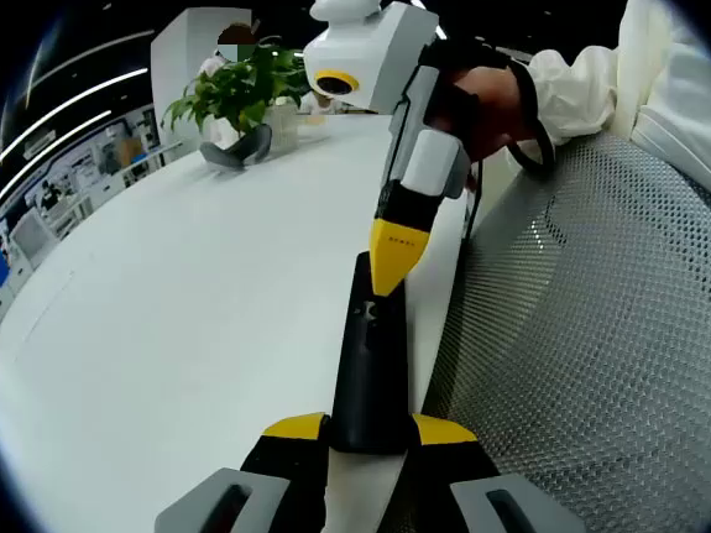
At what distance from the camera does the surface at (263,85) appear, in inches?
about 18.3 in
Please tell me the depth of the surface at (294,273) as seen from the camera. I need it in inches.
about 8.4 in
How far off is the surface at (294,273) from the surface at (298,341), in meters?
about 0.070 m
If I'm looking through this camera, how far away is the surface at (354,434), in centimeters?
about 10.0 cm
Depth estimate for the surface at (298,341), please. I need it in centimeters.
about 15.9 cm
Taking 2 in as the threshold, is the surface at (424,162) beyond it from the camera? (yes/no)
yes
